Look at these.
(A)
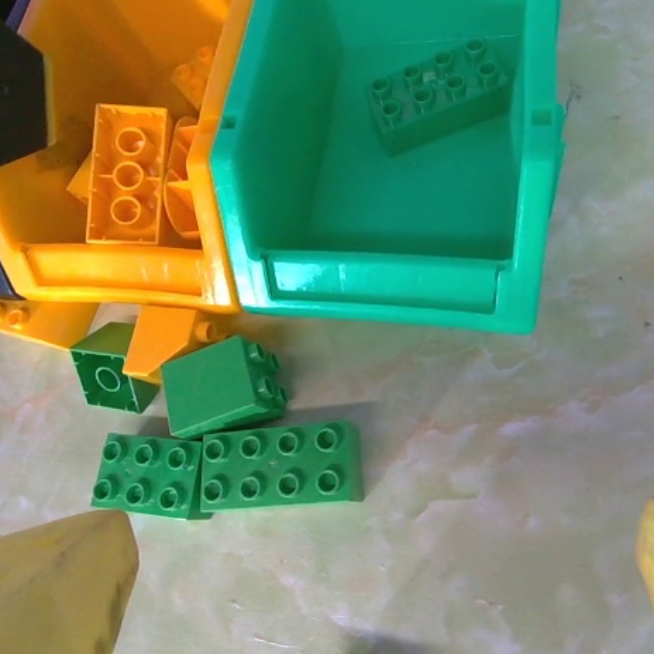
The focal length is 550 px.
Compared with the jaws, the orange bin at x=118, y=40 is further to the left in the image.
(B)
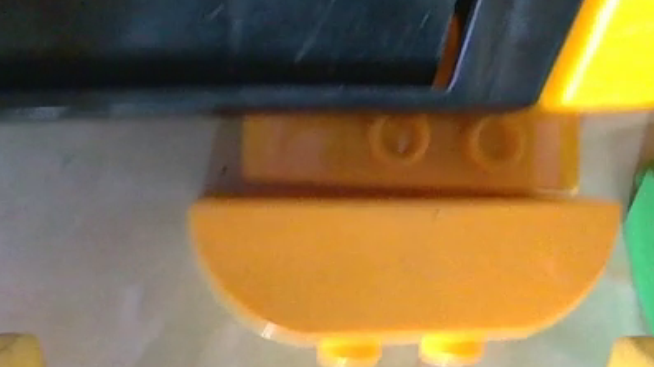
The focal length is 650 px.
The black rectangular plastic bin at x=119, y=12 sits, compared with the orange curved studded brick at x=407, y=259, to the left in the photo.
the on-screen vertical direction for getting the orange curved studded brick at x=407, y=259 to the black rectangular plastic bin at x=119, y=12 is up
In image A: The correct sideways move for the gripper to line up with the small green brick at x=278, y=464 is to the left.
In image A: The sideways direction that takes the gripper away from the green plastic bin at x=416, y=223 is left.
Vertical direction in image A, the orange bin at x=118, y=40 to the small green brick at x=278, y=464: down.
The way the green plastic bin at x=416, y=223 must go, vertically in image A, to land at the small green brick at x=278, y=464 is down.
